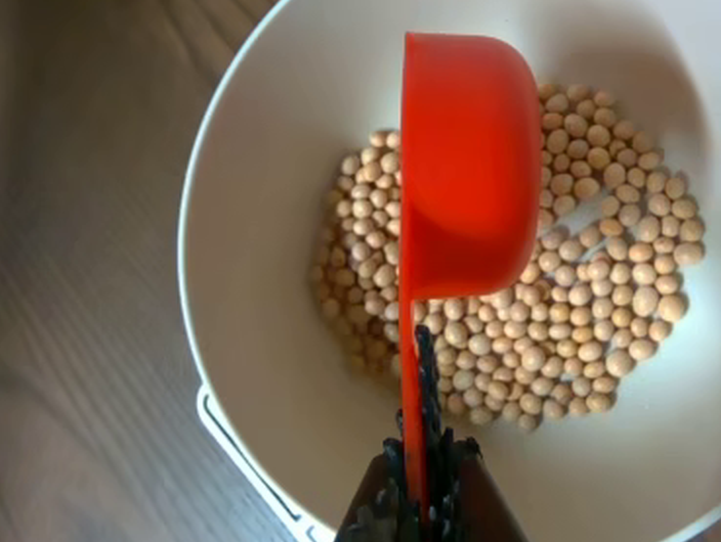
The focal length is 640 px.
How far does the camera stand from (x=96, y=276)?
1.110 ft

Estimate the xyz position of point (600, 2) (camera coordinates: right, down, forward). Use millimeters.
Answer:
(64, -71, 165)

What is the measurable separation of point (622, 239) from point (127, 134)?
25.4cm

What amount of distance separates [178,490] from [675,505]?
238mm

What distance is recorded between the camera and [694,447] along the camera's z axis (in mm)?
146

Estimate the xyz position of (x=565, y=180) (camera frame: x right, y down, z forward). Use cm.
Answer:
(6.5, -2.8, 19.7)

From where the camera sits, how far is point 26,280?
0.36 metres

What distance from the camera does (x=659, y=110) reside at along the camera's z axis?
7.15 inches

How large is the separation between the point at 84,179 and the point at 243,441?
0.750ft

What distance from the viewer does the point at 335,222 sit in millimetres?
225

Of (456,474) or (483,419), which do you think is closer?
(456,474)

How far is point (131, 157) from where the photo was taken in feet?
1.10

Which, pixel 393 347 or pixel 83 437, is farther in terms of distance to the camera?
pixel 83 437

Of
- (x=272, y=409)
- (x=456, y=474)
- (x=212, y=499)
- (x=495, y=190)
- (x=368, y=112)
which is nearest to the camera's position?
(x=456, y=474)

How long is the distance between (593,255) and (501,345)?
4.1 centimetres

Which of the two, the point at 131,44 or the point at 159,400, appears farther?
the point at 131,44

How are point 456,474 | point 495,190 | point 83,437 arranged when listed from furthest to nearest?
point 83,437 → point 495,190 → point 456,474

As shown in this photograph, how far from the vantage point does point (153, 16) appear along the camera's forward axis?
1.097 ft

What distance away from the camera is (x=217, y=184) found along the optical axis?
191mm

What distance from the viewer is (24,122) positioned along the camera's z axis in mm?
369

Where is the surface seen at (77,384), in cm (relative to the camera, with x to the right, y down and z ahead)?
(-14.6, 5.9, 33.9)

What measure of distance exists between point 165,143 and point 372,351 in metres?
0.17

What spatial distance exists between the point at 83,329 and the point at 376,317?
0.19 meters
